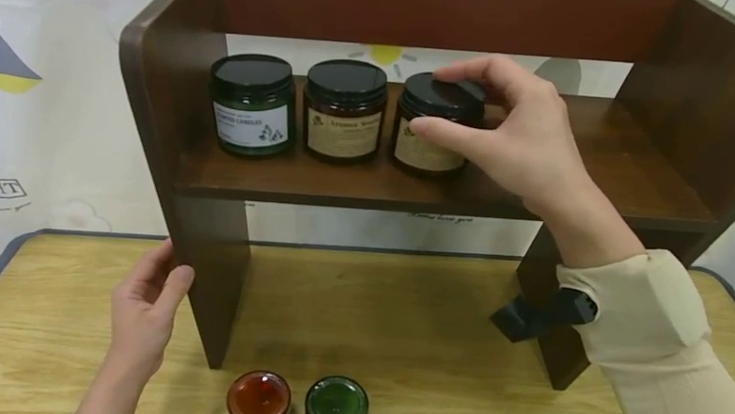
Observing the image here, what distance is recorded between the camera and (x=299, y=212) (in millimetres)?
639

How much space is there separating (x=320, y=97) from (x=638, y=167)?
0.26 meters

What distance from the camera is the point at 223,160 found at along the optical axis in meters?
0.35

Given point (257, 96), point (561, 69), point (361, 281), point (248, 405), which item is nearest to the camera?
point (257, 96)

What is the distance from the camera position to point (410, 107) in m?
0.34

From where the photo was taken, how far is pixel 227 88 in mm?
327

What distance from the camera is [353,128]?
333mm

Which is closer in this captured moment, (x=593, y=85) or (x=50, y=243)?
(x=593, y=85)

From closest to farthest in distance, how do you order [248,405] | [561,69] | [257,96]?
[257,96], [248,405], [561,69]

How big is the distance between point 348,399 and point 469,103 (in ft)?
1.01

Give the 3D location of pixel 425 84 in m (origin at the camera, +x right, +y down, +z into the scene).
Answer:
(0.040, -0.095, 0.343)

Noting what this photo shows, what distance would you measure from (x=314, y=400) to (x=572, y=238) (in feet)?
0.94

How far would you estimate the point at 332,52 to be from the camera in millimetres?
496

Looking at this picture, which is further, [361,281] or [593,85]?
[361,281]

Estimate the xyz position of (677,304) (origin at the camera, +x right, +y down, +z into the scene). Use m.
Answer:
(0.163, 0.057, 0.256)

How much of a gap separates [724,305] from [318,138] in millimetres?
644

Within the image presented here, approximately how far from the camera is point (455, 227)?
0.65 m

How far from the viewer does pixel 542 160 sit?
10.95 inches

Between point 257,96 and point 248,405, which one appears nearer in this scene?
point 257,96

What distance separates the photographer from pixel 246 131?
0.33m

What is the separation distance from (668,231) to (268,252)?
46.1 centimetres

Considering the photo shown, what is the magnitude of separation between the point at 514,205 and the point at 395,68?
0.24 meters

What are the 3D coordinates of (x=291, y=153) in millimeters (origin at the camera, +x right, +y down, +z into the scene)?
(-60, -46, 370)
